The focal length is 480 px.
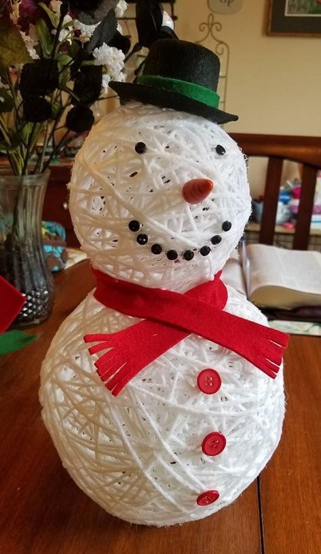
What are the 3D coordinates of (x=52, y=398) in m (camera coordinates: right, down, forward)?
(-0.08, 0.09, 0.34)

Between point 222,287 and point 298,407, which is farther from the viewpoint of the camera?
point 298,407

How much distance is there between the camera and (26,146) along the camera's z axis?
585 millimetres

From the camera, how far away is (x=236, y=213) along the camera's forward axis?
0.32 metres

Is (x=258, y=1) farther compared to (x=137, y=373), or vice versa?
(x=258, y=1)

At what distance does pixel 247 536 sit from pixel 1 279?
0.32 m

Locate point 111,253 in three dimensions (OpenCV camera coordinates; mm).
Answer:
(-32, -15, 311)

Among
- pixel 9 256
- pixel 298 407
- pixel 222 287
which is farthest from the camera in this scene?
pixel 9 256

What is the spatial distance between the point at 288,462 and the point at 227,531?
10 cm

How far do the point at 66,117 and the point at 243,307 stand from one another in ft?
1.16

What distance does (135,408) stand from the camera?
0.30 meters

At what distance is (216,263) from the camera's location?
326 millimetres

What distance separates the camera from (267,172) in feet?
3.95

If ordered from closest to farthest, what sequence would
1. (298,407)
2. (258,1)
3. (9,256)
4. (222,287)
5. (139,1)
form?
(222,287), (139,1), (298,407), (9,256), (258,1)

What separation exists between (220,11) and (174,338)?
1.87 metres

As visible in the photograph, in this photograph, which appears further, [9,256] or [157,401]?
[9,256]

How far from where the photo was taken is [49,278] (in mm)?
688

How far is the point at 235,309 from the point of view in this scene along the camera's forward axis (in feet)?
1.18

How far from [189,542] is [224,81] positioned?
6.15ft

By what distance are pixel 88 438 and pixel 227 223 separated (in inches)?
6.7

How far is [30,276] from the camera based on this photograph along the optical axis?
2.15 feet

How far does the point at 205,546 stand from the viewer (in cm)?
36

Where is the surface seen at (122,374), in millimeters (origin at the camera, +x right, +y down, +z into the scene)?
(-24, 61, 301)
